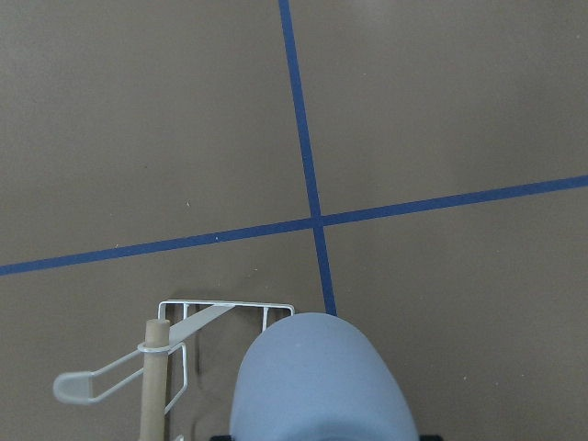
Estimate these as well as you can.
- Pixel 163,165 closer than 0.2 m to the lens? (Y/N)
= N
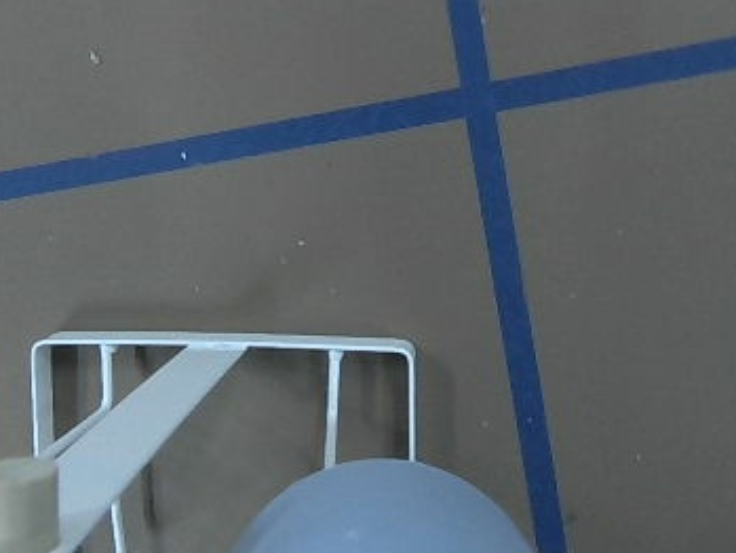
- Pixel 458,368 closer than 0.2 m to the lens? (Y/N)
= N
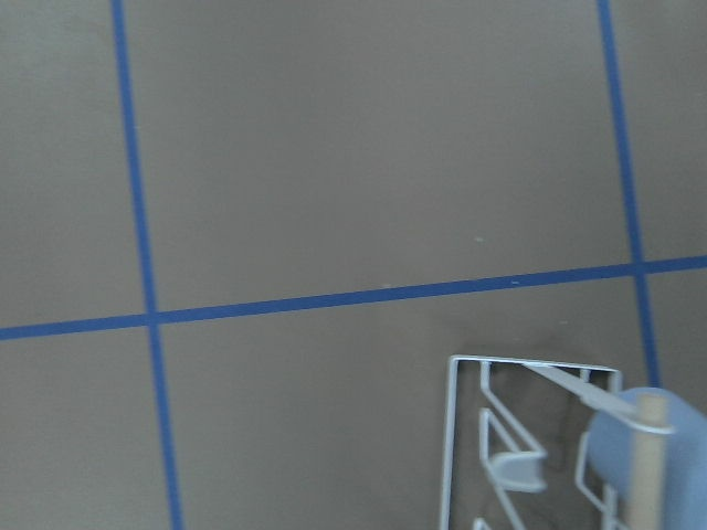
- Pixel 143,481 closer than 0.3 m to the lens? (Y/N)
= N
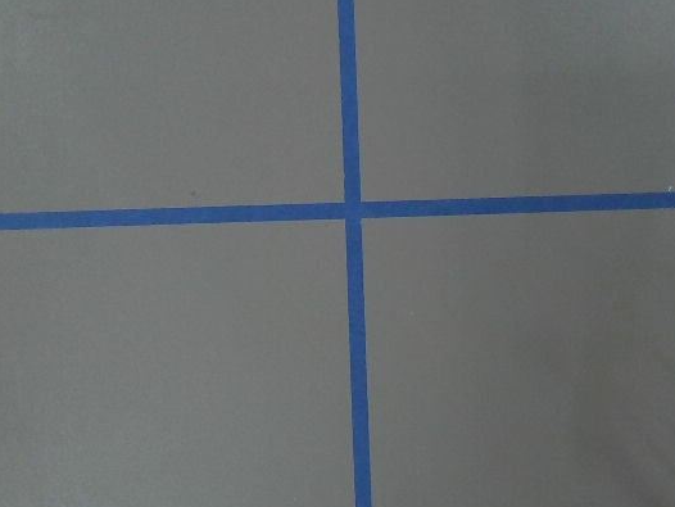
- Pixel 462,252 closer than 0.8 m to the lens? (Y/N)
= Y
